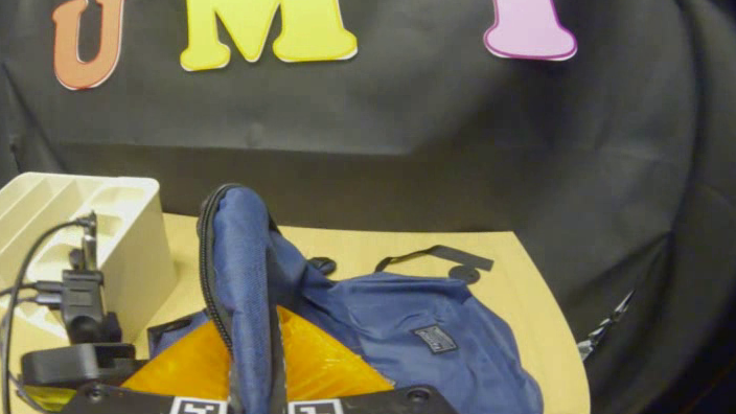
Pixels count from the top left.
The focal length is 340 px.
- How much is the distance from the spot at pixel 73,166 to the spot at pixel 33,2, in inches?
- approx 23.7 inches
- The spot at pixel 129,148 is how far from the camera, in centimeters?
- Its depth is about 62.2 centimeters.
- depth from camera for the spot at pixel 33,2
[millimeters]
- 432 millimeters or so.
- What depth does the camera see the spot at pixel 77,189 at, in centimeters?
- The depth is 39.9 centimeters.
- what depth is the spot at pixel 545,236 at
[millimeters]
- Close to 605 millimeters.
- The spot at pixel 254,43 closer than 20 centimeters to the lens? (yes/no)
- No
